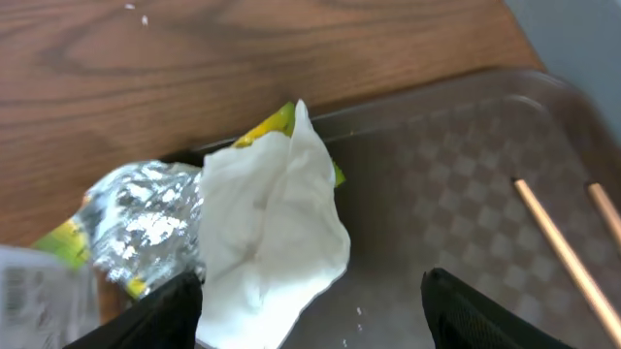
Of the two objects the brown serving tray at (457,194) and the green-yellow wrapper at (277,122), which is at the smaller distance from the gripper's fingertips?
the green-yellow wrapper
Reply with right or left: which side of the foil ball at (147,218) is the green-yellow wrapper at (277,122) on in the image?
right
is the gripper's straight-ahead path within 2 in of the crumpled white napkin at (273,233)?
yes
Would a 0.62 in advance of the gripper push its fingertips past the spot where they're even with the foil ball at (147,218)?
no
